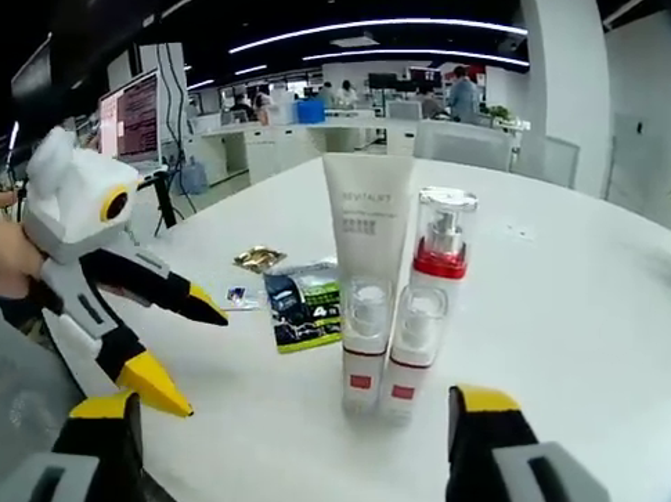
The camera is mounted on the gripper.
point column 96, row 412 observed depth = 6 centimetres
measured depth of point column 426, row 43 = 431 centimetres
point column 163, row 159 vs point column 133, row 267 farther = point column 163, row 159
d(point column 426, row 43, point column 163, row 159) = 575 centimetres
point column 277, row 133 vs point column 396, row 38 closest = point column 277, row 133
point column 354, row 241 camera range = 20 centimetres
